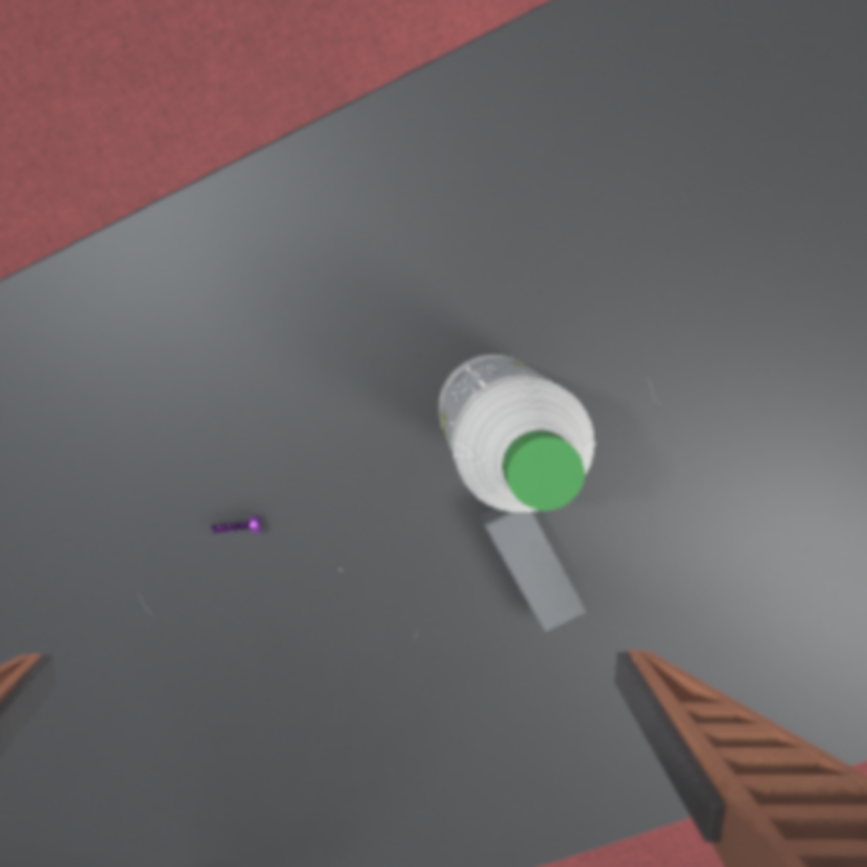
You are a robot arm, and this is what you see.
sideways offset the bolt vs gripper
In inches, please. left: 3.0 inches
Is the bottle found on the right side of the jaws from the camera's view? yep
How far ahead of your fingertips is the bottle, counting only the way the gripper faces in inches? roughly 6.2 inches
